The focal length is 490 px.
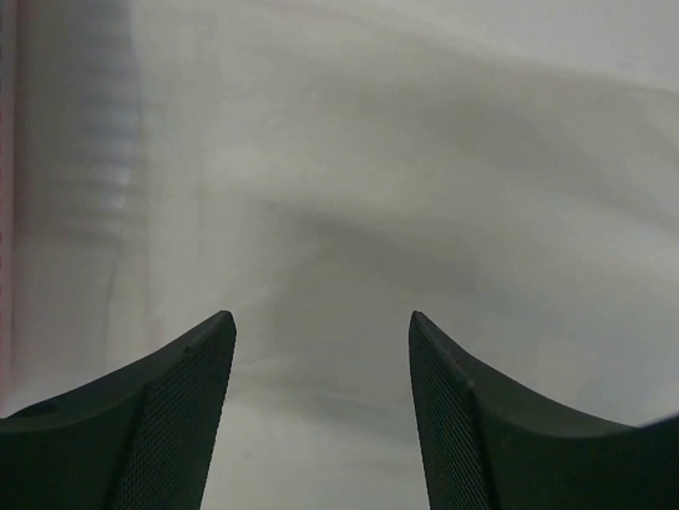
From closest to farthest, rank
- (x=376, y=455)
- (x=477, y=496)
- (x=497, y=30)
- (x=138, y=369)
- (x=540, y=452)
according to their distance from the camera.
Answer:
(x=540, y=452)
(x=477, y=496)
(x=138, y=369)
(x=497, y=30)
(x=376, y=455)

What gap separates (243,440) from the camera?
0.207 meters

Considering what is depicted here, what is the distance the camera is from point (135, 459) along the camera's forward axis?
0.077m

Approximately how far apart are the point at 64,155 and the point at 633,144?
0.219 meters

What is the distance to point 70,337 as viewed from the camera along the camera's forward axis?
0.664 feet

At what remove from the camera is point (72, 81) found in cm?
18.7

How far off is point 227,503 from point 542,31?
0.230m

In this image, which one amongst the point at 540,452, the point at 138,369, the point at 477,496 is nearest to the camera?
the point at 540,452

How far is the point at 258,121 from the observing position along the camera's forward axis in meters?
0.187

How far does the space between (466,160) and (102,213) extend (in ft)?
0.473

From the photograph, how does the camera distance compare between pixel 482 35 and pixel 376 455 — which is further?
pixel 376 455

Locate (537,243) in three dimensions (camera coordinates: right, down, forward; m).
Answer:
(0.077, -0.004, 0.191)

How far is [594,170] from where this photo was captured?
0.186 metres

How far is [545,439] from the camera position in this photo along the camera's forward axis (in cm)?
5.1

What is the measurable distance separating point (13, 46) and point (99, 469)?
17.4cm

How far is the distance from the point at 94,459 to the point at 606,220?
18.9 cm

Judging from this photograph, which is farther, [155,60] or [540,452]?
[155,60]

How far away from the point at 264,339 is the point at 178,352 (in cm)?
9.5

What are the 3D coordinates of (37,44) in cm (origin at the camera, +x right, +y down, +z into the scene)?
(-11.4, -8.0, 18.5)

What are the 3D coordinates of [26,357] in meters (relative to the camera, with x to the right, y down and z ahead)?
(-0.133, 0.043, 0.204)

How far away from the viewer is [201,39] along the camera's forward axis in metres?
0.183

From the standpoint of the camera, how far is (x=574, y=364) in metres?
0.198

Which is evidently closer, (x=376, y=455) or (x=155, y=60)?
(x=155, y=60)
